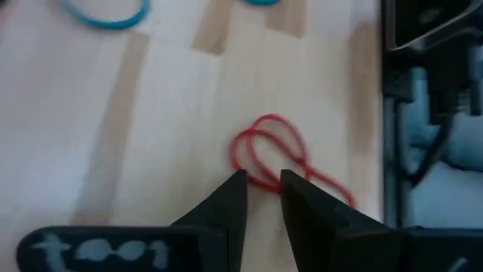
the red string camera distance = 11.6 cm
